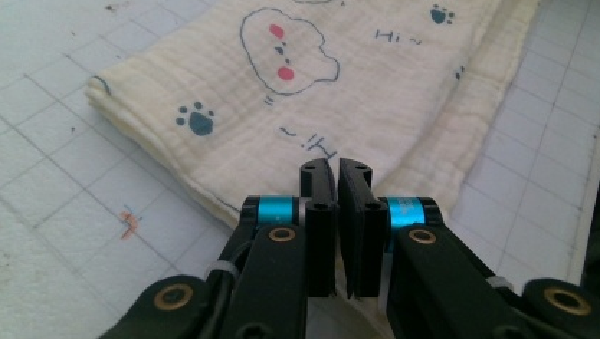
The estimated depth of the surface at (297, 256) from the camera is 6.2 cm.
The surface at (170, 96) appears at a camera distance of 13.2 cm.
As the crow flies, the surface at (192, 84) to the surface at (170, 96) is 1.2 cm.
The surface at (186, 99) is at a depth of 13.3 cm.
Comparing the surface at (192, 84) and the surface at (515, 75), the more distant object is the surface at (515, 75).
